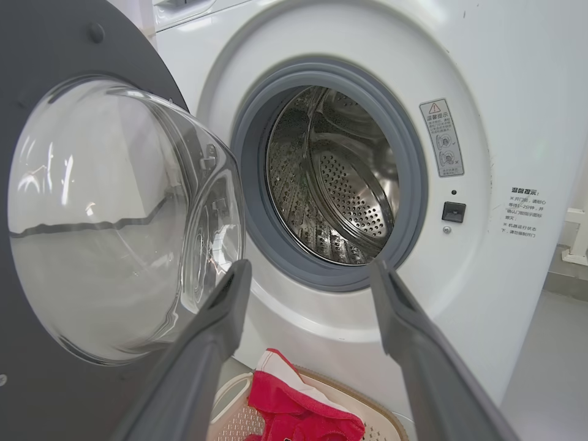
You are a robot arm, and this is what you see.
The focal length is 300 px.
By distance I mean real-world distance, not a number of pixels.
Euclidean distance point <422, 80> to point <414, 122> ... 4.1 centimetres
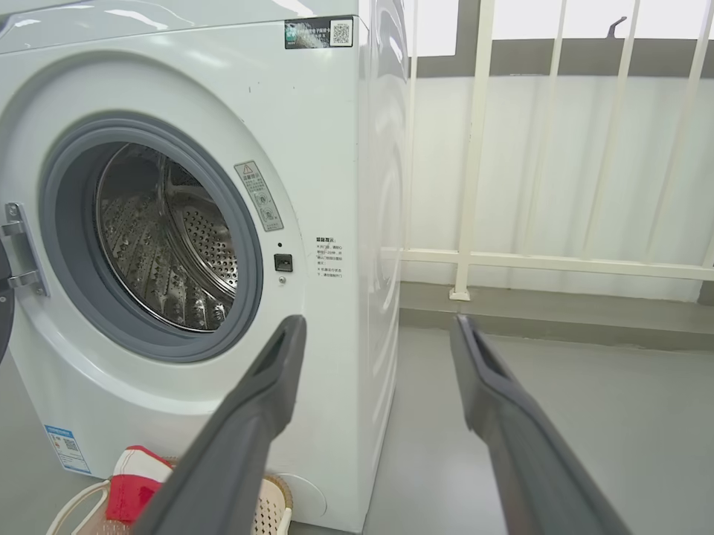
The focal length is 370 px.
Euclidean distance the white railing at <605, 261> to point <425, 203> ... 59.6 centimetres
